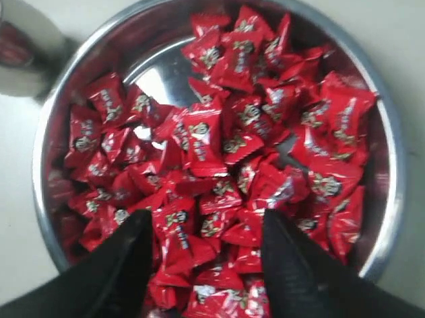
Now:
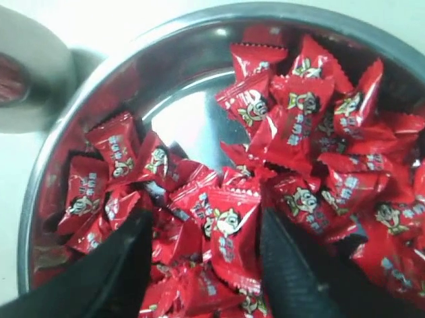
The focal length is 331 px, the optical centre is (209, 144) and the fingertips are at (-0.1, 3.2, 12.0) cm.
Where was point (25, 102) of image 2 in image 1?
[29, 67]
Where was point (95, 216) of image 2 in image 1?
[94, 152]
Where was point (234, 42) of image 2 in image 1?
[192, 13]
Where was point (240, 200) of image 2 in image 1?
[207, 115]
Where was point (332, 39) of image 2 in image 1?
[259, 5]
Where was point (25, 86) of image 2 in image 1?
[29, 54]
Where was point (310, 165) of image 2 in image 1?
[252, 87]
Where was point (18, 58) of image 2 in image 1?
[24, 31]
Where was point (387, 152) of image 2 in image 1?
[300, 71]
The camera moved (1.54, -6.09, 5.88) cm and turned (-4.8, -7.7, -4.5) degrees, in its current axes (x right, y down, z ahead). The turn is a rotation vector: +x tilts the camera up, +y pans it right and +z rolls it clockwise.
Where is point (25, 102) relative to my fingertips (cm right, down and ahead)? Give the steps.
In image 1: (29, 67)
Lens distortion: small
Without the rotation = (29, 67) rotated by (4.8, 7.7, 4.5) degrees = (87, 31)
Shift in y = 31 - 102 = -71 px
Pixels from centre = 31 - 144 = -113 px
Depth = (focal length * move down - pixels from centre * move ahead) / shift = (331 * (-6.09) - (-113) * 5.88) / (-71) = (-2015.79 - (-664.44)) / (-71) = -1351.35 / (-71) = 19.0 cm
Right of the camera: about -10.4 cm
Down from the camera: about -2.4 cm
Offset = (right, down, depth) - fingertips = (-10.4, -2.4, 19.0) - (-0.1, 3.2, 12.0) = (-10.3, -5.6, 7.0) cm
Between the fingers? no
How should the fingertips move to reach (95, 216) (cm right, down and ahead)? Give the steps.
In image 1: (94, 152)
Lens distortion: small
Without the rotation = (94, 152) rotated by (4.8, 7.7, 4.5) degrees = (142, 117)
Shift in y = 117 - 216 = -99 px
Pixels from centre = 117 - 144 = -27 px
Depth = (focal length * move down - pixels from centre * move ahead) / shift = (331 * (-6.09) - (-27) * 5.88) / (-99) = (-2015.79 - (-158.76)) / (-99) = -1857.03 / (-99) = 18.8 cm
Right of the camera = (x - centre x) * depth / focal length = (95 - 209) * 18.8 / 331 = -6.5 cm
Down from the camera = (y - centre y) * depth / focal length = (216 - 144) * 18.8 / 331 = 4.1 cm
Offset = (right, down, depth) - fingertips = (-6.5, 4.1, 18.8) - (-0.1, 3.2, 12.0) = (-6.4, 0.9, 6.8) cm
Between the fingers? no
